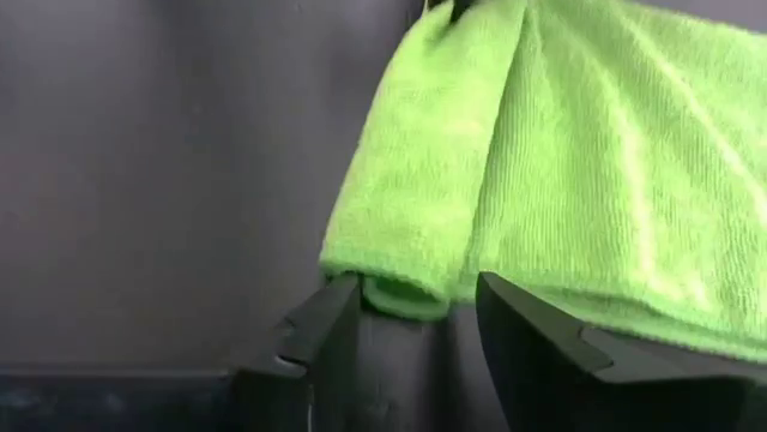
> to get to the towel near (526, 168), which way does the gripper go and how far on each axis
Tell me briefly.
5 cm right, 2 cm up and 6 cm forward, relative to the hand.
